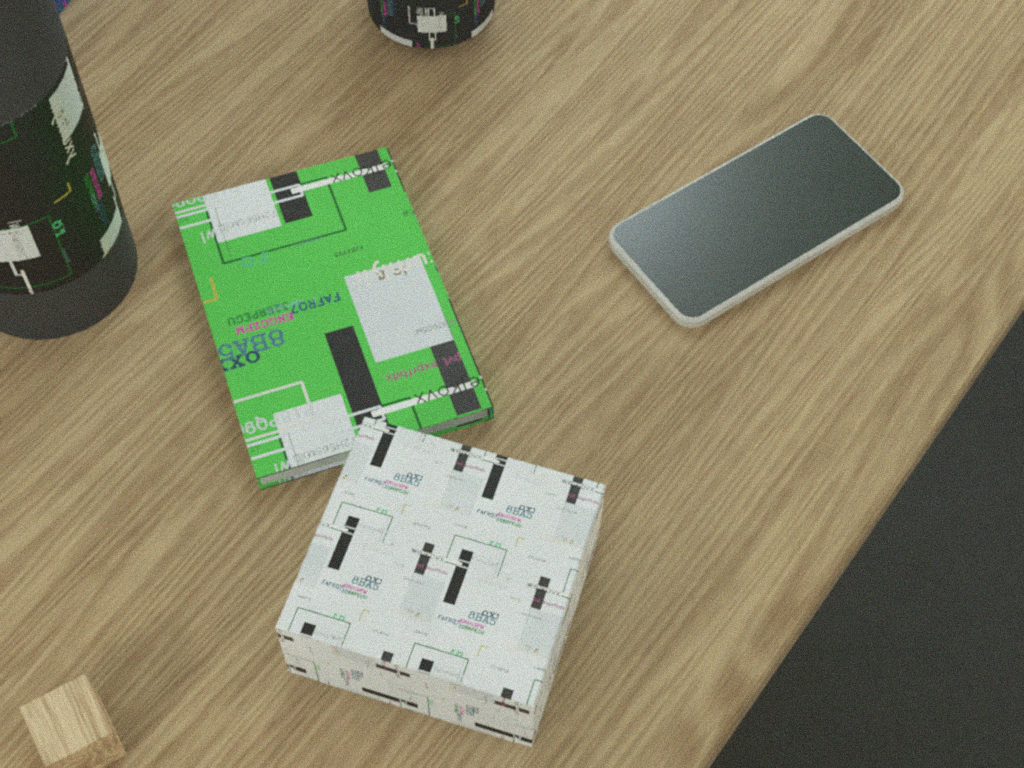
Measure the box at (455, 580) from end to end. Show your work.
True size ≈ 11.6 cm
Edges: (314, 537), (572, 617)
Apparent size = √((572 − 314)² + (617 − 537)²) = 270 px
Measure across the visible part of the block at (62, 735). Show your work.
True size ≈ 3.0 cm
Edges: (37, 748), (106, 714)
Apparent size = √((106 − 37)² + (748 − 714)²) = 77 px
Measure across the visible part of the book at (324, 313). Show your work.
True size ≈ 11.7 cm
Edges: (216, 347), (440, 278)
Apparent size = √((440 − 216)² + (347 − 278)²) = 234 px
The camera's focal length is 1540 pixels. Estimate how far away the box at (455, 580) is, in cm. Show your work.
Depth = focal length × true size ÷ apparent size = 1540 × 11.6 ÷ 270 = 66.2 cm
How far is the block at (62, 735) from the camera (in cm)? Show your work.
Depth = focal length × true size ÷ apparent size = 1540 × 3.0 ÷ 77 = 60.0 cm
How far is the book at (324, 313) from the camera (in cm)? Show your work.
Depth = focal length × true size ÷ apparent size = 1540 × 11.7 ÷ 234 = 77.0 cm
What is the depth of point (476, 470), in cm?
67.5
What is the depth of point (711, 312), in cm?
77.5
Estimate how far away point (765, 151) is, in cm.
82.9
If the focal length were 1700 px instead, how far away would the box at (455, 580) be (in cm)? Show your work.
Depth = focal length × true size ÷ apparent size = 1700 × 11.6 ÷ 270 = 73.0 cm
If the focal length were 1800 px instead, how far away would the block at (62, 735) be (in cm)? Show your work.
Depth = focal length × true size ÷ apparent size = 1800 × 3.0 ÷ 77 = 70.1 cm
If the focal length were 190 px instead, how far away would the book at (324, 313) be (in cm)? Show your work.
Depth = focal length × true size ÷ apparent size = 190 × 11.7 ÷ 234 = 9.5 cm
